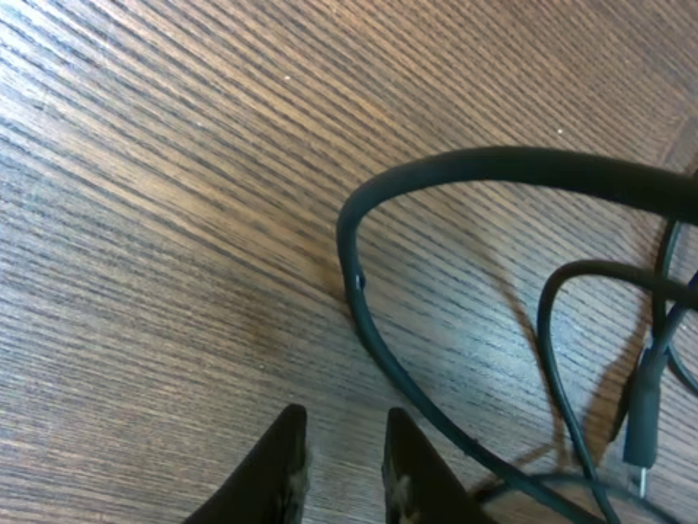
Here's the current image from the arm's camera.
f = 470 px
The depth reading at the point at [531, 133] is 12.4 centimeters.
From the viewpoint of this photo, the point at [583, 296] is 14.2 centimeters away.
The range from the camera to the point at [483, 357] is 13.5 centimeters.
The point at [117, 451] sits 10.7 centimeters from the camera.
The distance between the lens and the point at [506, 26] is 11.5 centimeters.
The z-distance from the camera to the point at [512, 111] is 12.1 centimeters.
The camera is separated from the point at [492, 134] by 12.0 centimeters.
